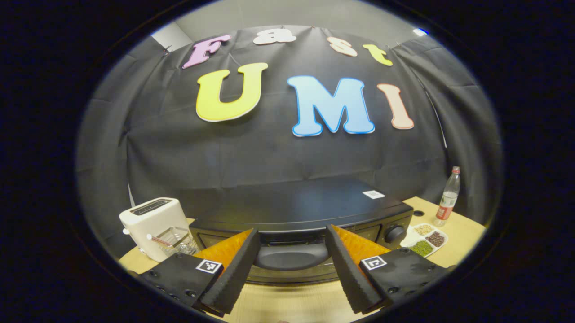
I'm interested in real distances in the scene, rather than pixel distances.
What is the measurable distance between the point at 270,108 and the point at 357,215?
0.504 meters

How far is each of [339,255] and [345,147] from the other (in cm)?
51.3

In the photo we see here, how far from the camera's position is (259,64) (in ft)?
1.704

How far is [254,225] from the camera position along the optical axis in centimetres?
17.2

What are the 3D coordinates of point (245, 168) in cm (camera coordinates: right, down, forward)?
(-15.7, 1.6, 52.0)

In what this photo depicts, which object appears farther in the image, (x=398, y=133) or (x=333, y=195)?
(x=398, y=133)

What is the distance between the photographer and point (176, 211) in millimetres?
329

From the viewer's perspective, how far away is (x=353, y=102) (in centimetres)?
53.5

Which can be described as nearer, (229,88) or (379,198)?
(379,198)

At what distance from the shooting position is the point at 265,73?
52.2 cm

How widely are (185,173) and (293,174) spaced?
1.485 feet

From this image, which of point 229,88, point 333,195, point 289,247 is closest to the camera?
point 289,247

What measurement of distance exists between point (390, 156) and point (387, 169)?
0.228 ft

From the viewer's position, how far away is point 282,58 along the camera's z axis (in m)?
0.530

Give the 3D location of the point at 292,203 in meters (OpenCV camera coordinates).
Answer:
(0.008, 0.079, 0.248)

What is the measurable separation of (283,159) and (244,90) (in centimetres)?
36.9

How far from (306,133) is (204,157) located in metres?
0.414

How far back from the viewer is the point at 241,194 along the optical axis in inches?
12.70

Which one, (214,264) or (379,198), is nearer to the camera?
(214,264)

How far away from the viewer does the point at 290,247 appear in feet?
0.423

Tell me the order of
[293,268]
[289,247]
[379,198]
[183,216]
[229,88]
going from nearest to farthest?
[293,268], [289,247], [379,198], [183,216], [229,88]

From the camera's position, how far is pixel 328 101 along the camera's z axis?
529 millimetres

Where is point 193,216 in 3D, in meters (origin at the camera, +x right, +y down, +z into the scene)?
(-0.433, 0.265, 0.517)
